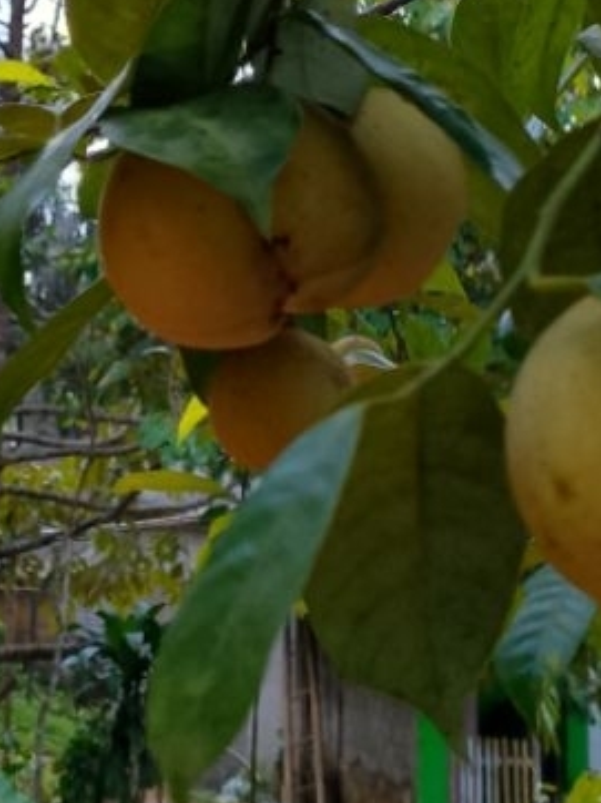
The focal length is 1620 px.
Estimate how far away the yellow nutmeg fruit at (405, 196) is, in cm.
45.3
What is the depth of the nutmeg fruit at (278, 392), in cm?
48.4
